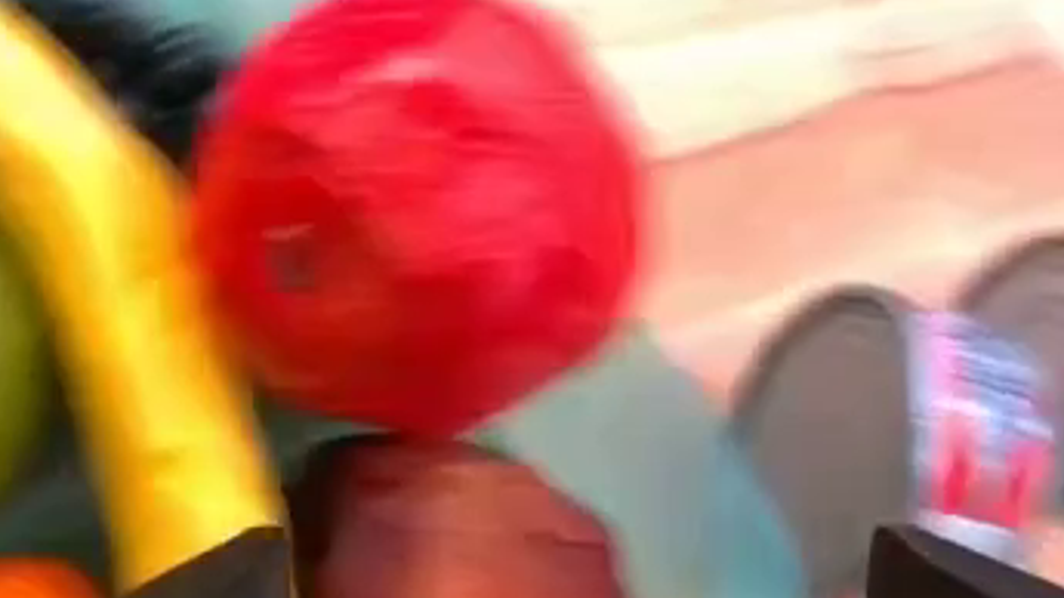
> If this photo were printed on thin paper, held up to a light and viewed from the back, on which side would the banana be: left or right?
Right.
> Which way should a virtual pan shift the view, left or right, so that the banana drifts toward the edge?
Right.
